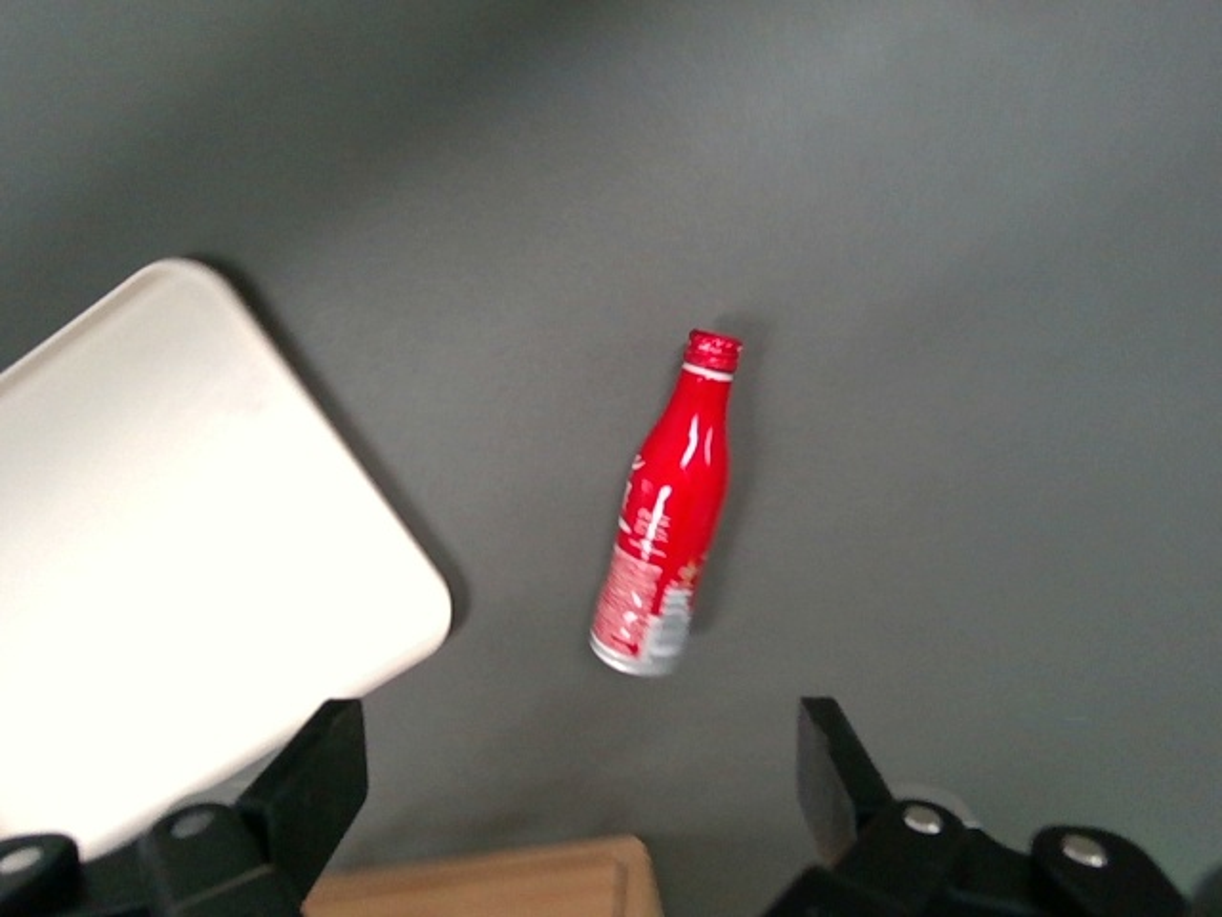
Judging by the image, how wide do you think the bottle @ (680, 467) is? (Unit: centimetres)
4.9 centimetres

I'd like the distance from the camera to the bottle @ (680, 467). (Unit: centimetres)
36.5 centimetres

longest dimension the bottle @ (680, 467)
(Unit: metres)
0.185 metres

